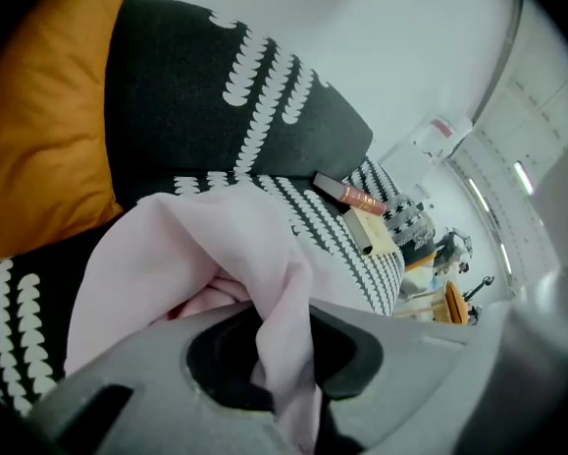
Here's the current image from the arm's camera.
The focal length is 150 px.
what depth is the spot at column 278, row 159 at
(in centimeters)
~38.3 cm.

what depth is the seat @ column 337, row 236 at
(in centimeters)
~39.1 cm.

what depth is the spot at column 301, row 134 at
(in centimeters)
~35.7 cm.

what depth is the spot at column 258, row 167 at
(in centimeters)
~36.8 cm.

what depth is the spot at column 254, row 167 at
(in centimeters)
~36.2 cm.

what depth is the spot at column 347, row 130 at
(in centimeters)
~45.5 cm.

